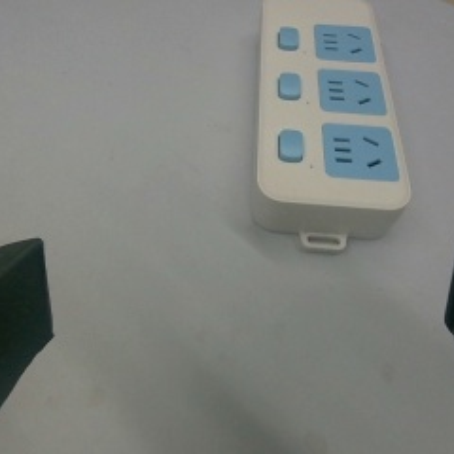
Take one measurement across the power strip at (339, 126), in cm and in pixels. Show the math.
True size ≈ 6.9 cm
Opposite edges: (258, 126), (396, 126)
Apparent size = 396 - 258 = 138 px
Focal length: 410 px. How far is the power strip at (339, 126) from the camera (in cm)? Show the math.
Distance from the camera = focal length · true size / apparent size = 410 · 6.9 / 138 = 20.5 cm
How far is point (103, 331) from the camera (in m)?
0.179
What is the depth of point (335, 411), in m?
0.163
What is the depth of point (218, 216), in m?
0.212
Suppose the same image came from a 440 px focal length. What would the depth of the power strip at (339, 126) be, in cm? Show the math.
Distance from the camera = focal length · true size / apparent size = 440 · 6.9 / 138 = 22.0 cm
